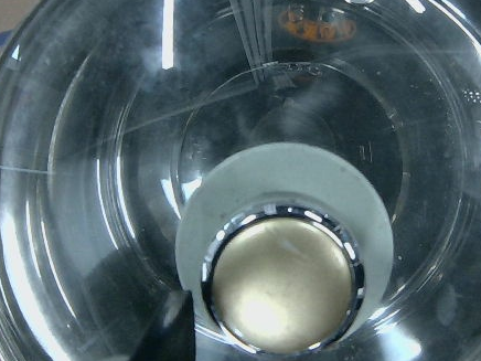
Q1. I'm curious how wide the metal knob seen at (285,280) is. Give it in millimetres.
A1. 39 mm.

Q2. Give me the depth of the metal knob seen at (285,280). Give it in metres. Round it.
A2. 0.14 m.

